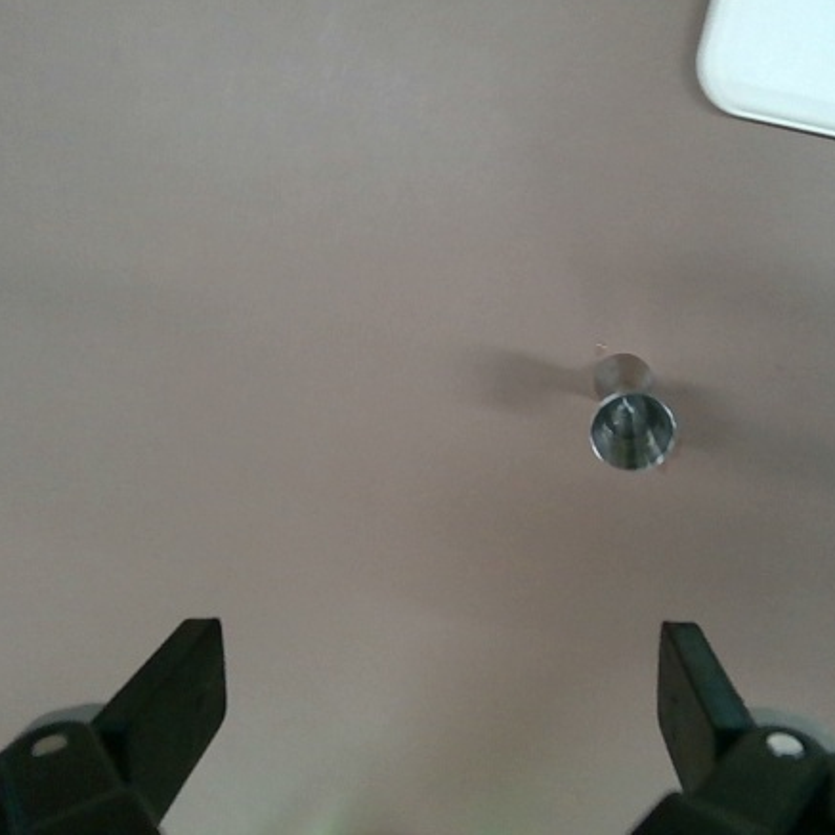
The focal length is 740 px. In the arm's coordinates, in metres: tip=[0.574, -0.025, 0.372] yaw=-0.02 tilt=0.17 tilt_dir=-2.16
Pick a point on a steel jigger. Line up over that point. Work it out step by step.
Steel jigger: at (631, 421)
Spot straight below the gripper: (520, 352)
Gap right in the picture ≈ 0.068 m
Gap up in the picture ≈ -0.019 m
Picture right, in the arm's axes = (cos(yaw), sin(yaw)) = (cos(-0.02), sin(-0.02)) = (1.000, -0.020)
Picture up, in the arm's axes = (-sin(yaw), cos(yaw)) = (0.020, 1.000)
Move = gap right × picture right + gap up × picture up = 0.068 × (1.000, -0.020) + (-0.019) × (0.020, 1.000) = (0.068, -0.020) m
New position = tip + move = (0.574, -0.025) + (0.068, -0.020) = (0.642, -0.045) m
Length of the move = √(0.068² + (-0.020)²) = 0.071 m
Lined up before the move (within 0.02 m)? 0.071 ≥ 0.02, so no
